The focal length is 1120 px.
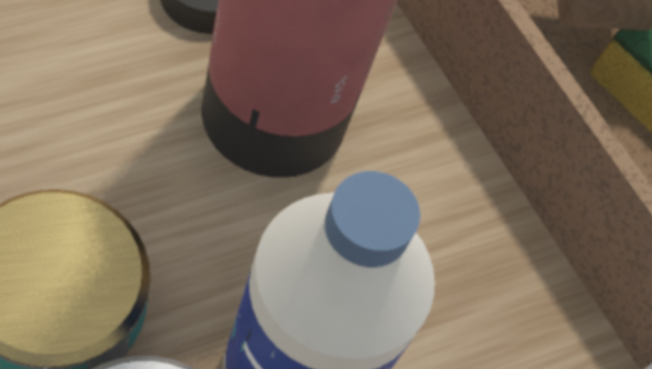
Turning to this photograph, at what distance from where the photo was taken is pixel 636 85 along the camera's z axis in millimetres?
603

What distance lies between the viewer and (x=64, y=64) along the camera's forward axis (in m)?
0.570

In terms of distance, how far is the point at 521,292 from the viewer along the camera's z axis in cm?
55.5

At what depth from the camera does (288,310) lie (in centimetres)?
39.6

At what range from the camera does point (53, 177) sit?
537 mm

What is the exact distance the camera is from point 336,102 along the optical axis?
20.17 inches
